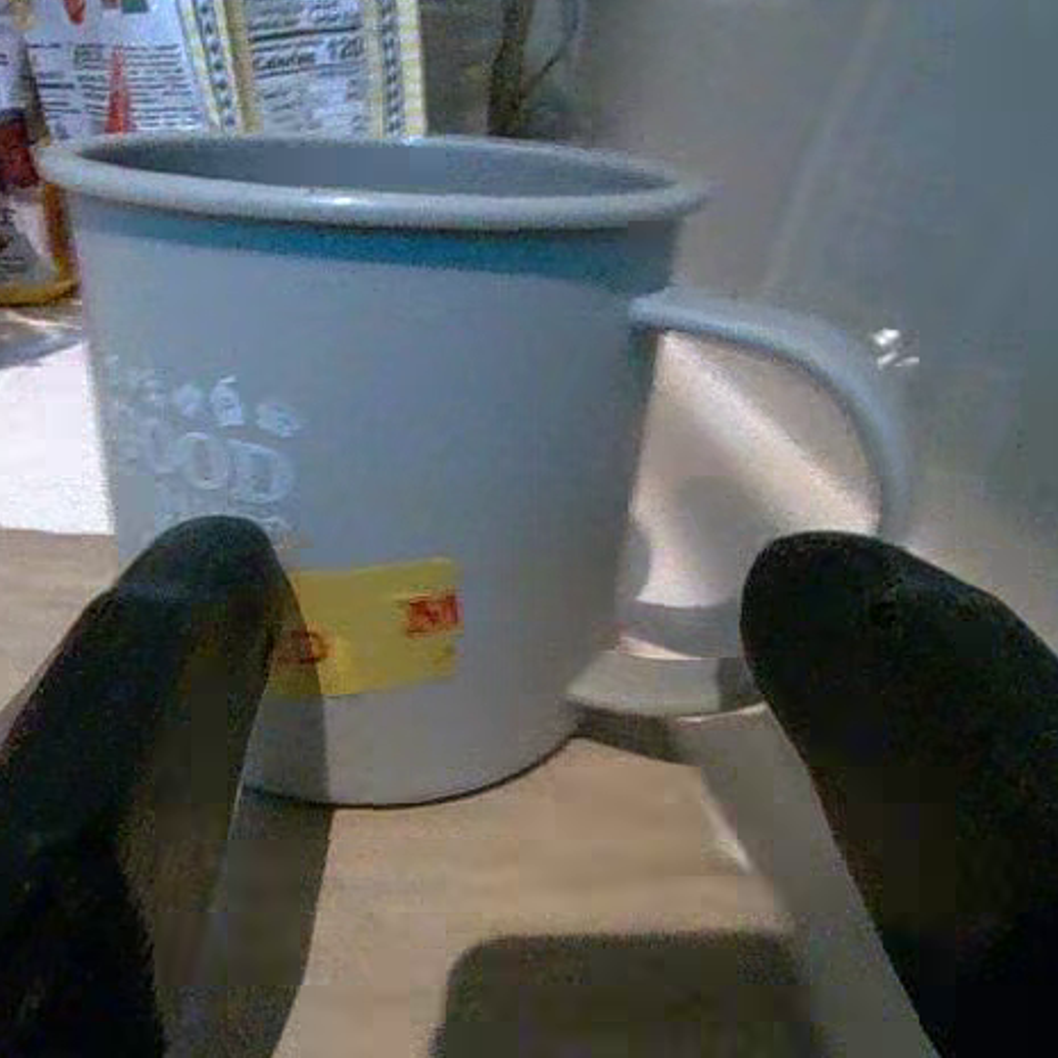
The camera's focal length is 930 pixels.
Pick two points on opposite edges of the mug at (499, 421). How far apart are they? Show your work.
Physical span ≈ 9.1 cm
Edges: (110, 500), (861, 348)
Span in the image = √((861 − 110)² + (500 − 348)²) = 766 px
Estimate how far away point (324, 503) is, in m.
0.100
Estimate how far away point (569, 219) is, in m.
0.088
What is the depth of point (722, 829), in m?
0.122
